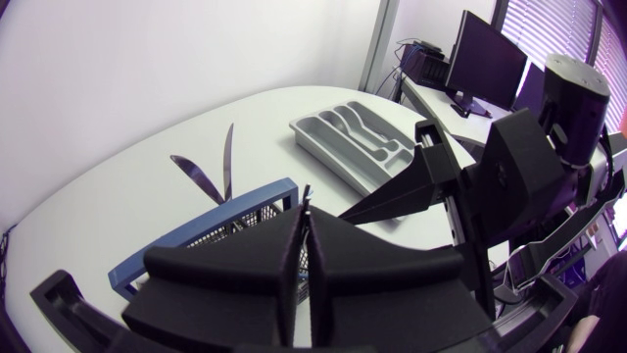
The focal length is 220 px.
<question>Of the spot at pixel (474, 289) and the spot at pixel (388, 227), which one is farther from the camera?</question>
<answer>the spot at pixel (388, 227)</answer>
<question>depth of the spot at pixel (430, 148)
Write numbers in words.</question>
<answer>five inches</answer>
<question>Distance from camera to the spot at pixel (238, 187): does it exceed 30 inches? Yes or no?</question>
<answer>no</answer>
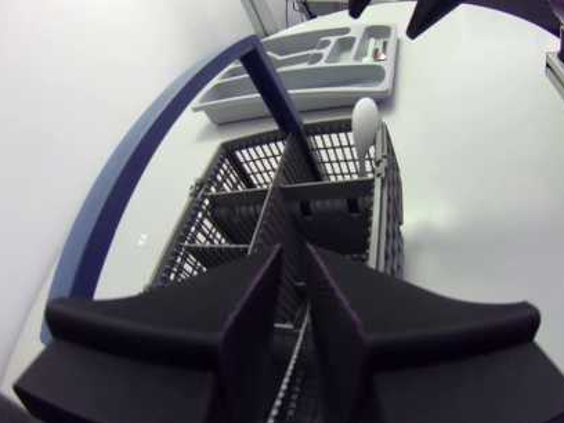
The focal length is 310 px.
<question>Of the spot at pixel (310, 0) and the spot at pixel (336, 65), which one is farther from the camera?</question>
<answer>the spot at pixel (310, 0)</answer>
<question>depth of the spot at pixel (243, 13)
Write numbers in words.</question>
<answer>forty-six inches</answer>
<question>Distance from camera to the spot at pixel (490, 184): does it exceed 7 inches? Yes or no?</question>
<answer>yes</answer>
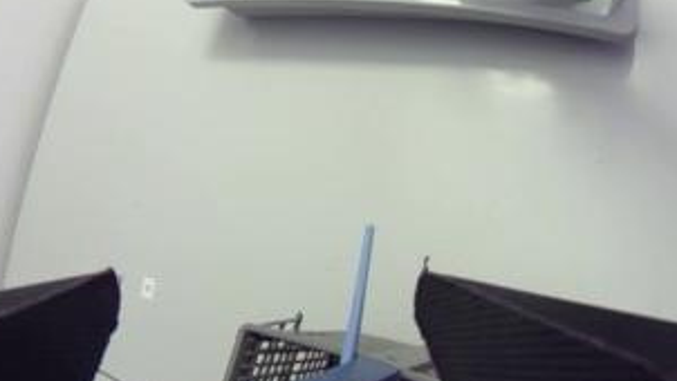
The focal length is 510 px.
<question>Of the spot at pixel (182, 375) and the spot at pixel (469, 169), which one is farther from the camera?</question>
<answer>the spot at pixel (182, 375)</answer>
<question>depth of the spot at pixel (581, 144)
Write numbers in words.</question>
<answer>twelve inches</answer>
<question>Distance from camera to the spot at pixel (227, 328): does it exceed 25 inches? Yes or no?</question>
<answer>no</answer>
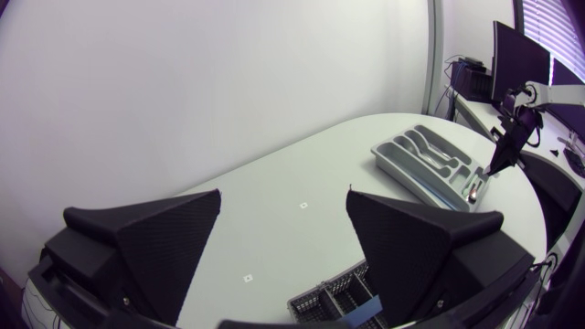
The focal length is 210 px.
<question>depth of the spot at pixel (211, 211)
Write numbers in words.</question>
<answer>four inches</answer>
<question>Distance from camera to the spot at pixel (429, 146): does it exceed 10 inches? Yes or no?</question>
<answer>yes</answer>
